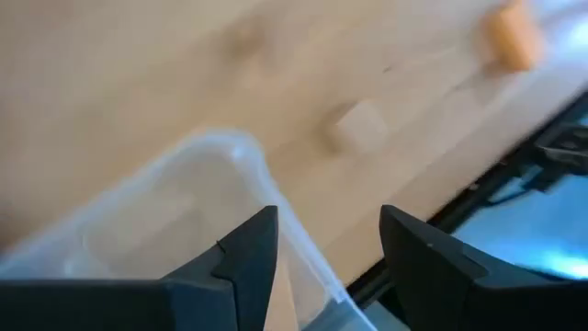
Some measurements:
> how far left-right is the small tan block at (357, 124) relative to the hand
Approximately 4.2 centimetres to the right.
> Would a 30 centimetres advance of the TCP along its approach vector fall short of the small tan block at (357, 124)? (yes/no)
no
